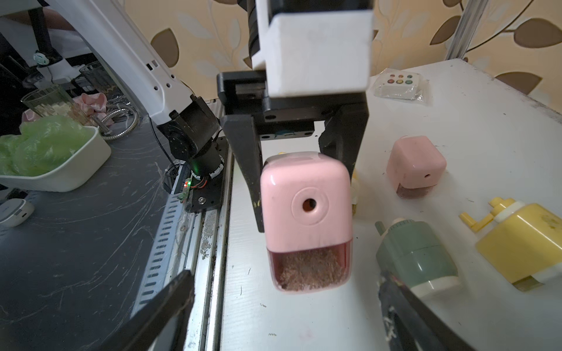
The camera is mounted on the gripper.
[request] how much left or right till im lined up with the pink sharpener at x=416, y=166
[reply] Right 18.9 centimeters
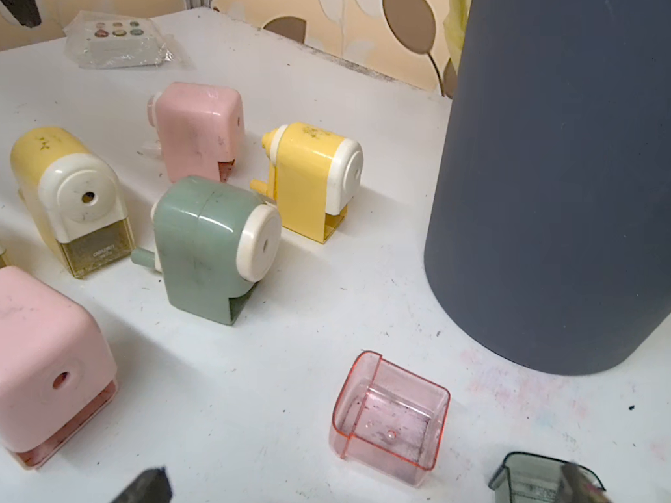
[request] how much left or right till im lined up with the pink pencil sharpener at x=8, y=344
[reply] Left 16.5 centimeters
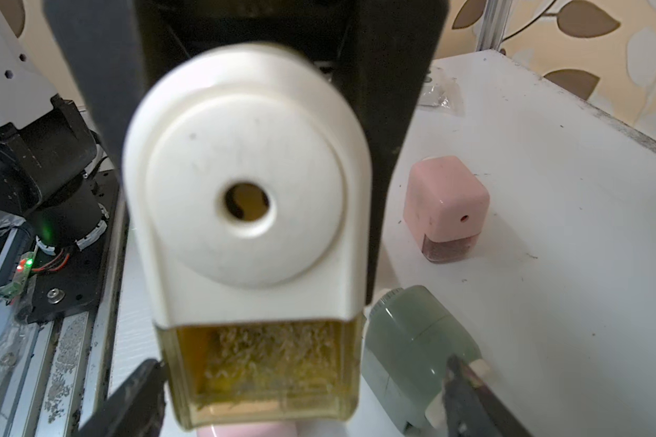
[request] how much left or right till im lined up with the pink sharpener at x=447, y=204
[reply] Right 12.6 centimeters
